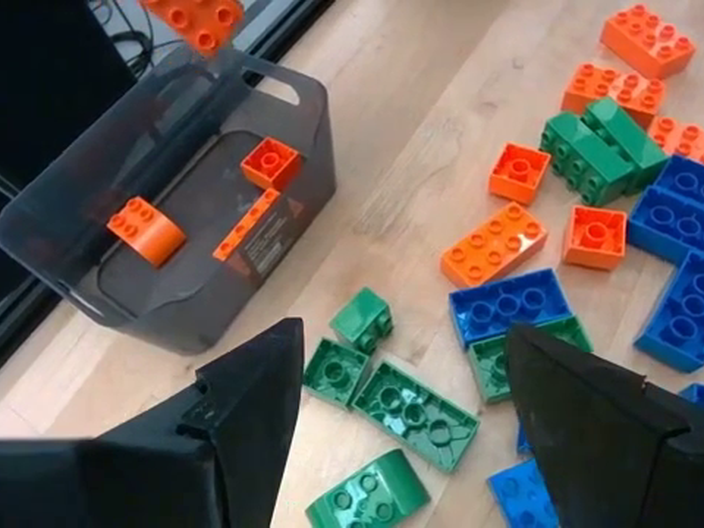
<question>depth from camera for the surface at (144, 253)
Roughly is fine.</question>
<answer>roughly 35 cm</answer>
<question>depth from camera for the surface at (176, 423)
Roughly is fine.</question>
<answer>roughly 6 cm</answer>
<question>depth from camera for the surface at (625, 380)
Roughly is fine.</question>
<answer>roughly 7 cm</answer>
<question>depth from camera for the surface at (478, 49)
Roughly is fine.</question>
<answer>roughly 42 cm</answer>
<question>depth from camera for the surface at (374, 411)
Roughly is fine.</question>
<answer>roughly 28 cm</answer>
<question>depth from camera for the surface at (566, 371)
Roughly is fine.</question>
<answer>roughly 8 cm</answer>
